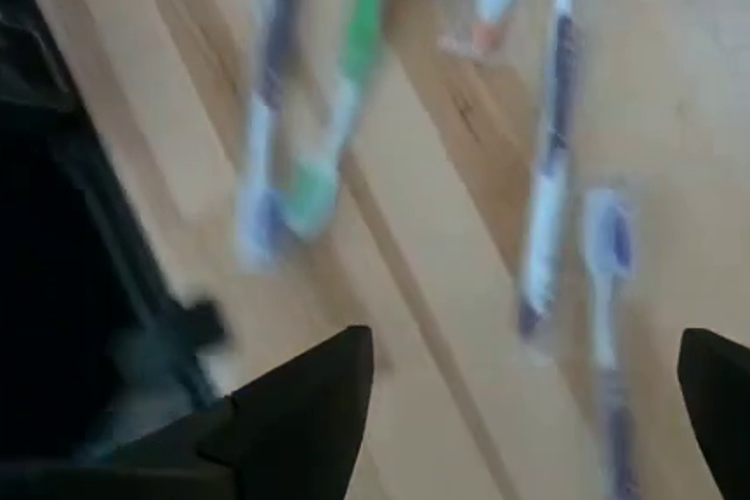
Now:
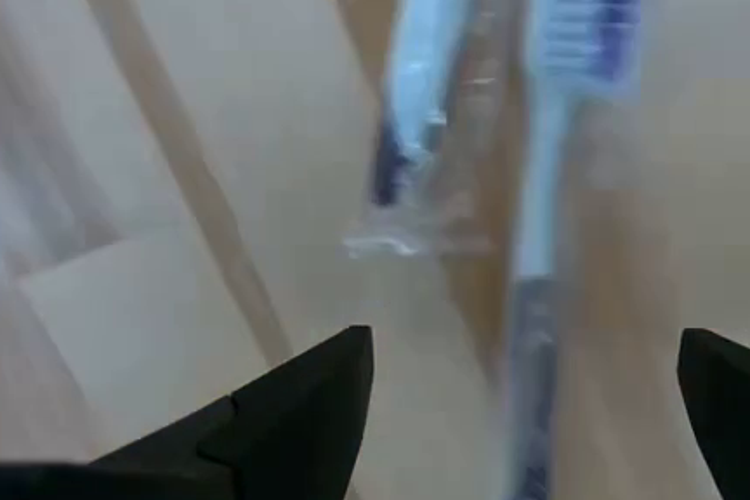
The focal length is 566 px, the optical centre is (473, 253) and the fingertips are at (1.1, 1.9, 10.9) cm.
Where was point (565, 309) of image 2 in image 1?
[626, 384]
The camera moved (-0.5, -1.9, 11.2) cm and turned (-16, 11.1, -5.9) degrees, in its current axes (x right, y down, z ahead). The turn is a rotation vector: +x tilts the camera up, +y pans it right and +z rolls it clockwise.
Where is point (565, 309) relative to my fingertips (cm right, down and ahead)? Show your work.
Same point in image 1: (626, 384)
Lens distortion: small
Without the rotation = (626, 384) rotated by (16, -11.1, 5.9) degrees = (504, 231)
Parallax in y = 231 - 309 = -78 px
Pixels from centre = 231 - 253 = -22 px
Depth = (focal length * move down - pixels from centre * move ahead) / parallax = (566 * (-1.9) - (-22) * 11.2) / (-78) = (-1075.4 - (-246.4)) / (-78) = -829 / (-78) = 10.6 cm
Right of the camera = (x - centre x) * depth / focal length = (565 - 473) * 10.6 / 566 = 1.7 cm
Down from the camera = (y - centre y) * depth / focal length = (309 - 253) * 10.6 / 566 = 1.0 cm
From the fingertips = (right, down, depth) - fingertips = (1.7, 1.0, 10.6) - (1.1, 1.9, 10.9) = (0.6, -0.9, -0.3) cm
Would the fingertips close on that exact spot? yes
